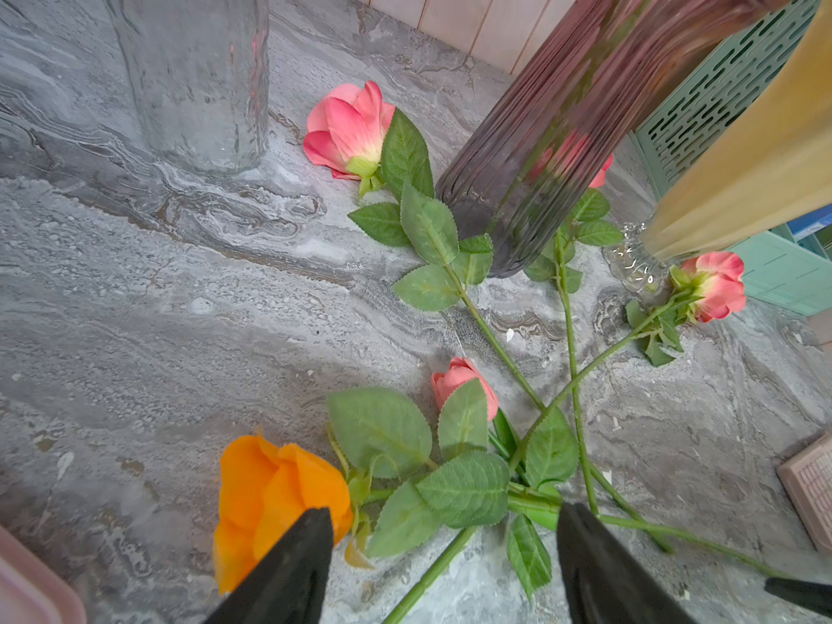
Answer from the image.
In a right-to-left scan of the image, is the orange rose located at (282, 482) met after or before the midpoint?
after
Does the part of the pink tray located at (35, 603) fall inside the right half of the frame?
no
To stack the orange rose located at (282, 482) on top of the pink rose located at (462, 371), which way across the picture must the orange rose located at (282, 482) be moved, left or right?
right
